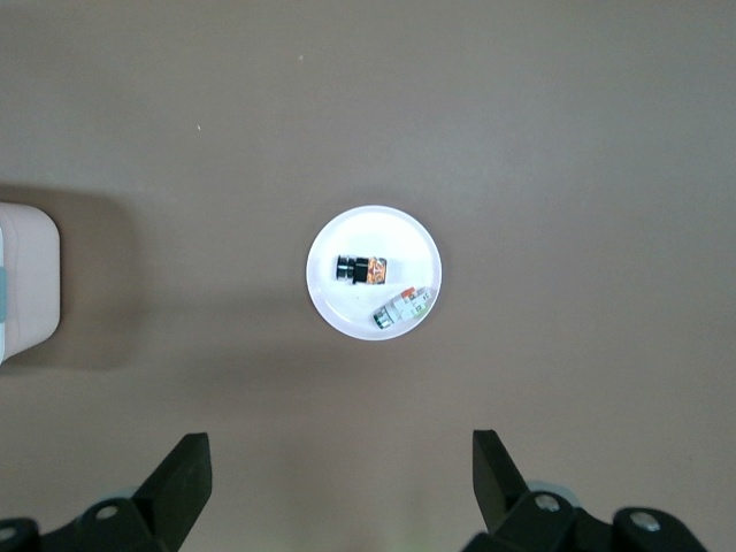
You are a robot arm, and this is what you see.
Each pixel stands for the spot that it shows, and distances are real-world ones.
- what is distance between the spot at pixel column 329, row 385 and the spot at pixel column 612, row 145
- 51.3 centimeters.
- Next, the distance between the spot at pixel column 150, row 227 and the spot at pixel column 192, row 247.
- 6.6 centimeters.
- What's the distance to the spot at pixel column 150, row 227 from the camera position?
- 62.3 centimeters.
